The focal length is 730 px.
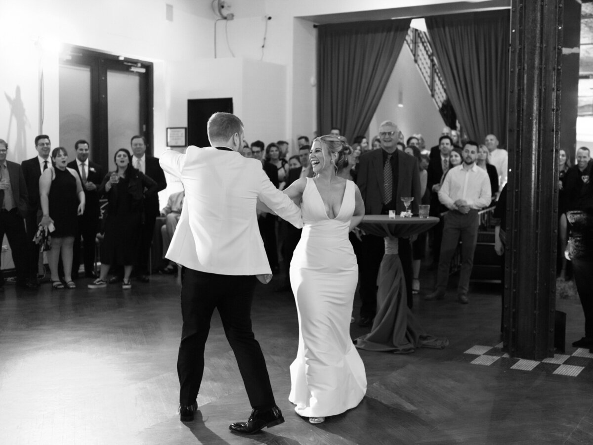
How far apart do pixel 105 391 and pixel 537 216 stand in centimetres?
306

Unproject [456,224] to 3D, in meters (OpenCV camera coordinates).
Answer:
(1.63, 0.02, 7.40)

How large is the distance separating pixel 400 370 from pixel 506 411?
3.04 ft

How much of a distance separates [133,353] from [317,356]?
1.86 m

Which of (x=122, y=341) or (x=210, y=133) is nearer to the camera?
(x=210, y=133)

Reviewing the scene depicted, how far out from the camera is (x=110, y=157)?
10430mm

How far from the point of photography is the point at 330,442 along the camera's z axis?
3.50 meters

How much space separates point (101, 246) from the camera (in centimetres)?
816

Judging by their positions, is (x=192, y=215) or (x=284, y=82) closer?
(x=192, y=215)

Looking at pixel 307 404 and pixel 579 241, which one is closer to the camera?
pixel 307 404

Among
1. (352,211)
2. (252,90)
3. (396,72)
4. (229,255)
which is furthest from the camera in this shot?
(396,72)

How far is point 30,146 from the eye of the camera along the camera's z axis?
348 inches

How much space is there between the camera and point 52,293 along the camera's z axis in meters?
7.69

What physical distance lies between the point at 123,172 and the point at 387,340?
392cm

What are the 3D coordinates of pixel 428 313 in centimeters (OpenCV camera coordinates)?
(122, 84, 670)

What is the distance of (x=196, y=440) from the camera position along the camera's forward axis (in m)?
3.49

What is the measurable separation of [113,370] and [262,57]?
26.1 ft

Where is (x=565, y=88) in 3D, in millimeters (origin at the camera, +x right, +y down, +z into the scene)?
(3932, -1957, 10656)

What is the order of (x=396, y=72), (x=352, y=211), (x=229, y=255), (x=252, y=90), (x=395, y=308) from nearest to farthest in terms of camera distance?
(x=229, y=255) → (x=352, y=211) → (x=395, y=308) → (x=252, y=90) → (x=396, y=72)

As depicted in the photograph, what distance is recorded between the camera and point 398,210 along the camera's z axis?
20.5ft

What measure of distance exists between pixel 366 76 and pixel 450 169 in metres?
4.68

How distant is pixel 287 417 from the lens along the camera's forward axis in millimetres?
3848

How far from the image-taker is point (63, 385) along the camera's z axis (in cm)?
440
